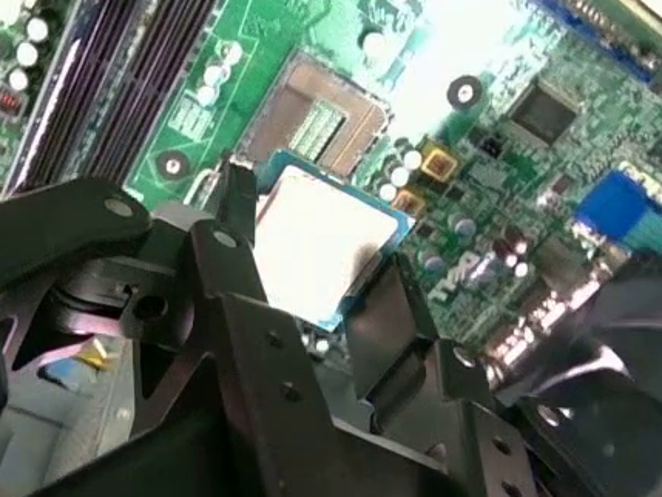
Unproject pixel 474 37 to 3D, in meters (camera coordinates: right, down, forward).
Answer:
(0.047, -0.070, 0.212)

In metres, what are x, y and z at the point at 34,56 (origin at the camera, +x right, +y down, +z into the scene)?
(-0.093, -0.060, 0.184)

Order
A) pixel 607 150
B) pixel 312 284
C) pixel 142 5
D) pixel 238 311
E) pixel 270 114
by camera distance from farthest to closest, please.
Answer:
1. pixel 607 150
2. pixel 270 114
3. pixel 142 5
4. pixel 312 284
5. pixel 238 311

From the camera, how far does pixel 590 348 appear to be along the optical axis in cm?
20.7

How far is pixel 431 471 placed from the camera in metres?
0.090

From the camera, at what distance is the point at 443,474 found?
91 millimetres

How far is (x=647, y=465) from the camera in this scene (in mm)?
165

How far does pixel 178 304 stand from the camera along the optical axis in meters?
0.106

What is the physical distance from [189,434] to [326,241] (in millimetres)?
83

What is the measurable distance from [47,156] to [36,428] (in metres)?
0.151

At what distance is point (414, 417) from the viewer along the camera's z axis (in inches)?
4.47

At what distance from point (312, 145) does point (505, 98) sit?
69mm

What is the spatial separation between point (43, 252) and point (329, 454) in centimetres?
4.9

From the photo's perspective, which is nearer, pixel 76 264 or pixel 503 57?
pixel 76 264

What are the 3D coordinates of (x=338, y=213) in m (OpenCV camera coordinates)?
(0.001, -0.008, 0.147)

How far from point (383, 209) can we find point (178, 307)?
0.199 feet

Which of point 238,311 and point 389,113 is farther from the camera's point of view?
point 389,113

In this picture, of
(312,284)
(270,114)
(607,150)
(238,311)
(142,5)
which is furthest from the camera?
(607,150)

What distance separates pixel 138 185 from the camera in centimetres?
22.4

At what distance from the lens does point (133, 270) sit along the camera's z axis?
3.99 inches

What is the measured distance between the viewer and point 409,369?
12.7cm

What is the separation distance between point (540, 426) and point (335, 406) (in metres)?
0.161

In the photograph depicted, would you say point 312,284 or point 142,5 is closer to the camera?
point 312,284
